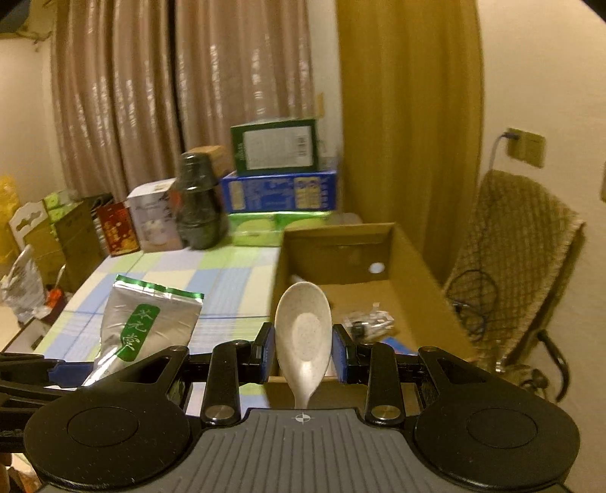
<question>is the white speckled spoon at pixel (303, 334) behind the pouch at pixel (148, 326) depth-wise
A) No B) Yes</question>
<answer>A</answer>
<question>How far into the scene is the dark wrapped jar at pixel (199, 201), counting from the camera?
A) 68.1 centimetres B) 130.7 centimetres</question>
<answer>A</answer>
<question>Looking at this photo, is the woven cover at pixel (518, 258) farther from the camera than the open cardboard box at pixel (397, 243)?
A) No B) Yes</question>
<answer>B</answer>
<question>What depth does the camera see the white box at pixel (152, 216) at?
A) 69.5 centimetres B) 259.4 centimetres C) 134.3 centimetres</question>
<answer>A</answer>
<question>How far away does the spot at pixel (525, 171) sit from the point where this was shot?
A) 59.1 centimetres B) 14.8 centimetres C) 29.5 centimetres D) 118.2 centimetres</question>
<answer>A</answer>
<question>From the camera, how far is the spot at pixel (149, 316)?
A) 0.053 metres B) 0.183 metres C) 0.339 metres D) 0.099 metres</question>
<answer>B</answer>
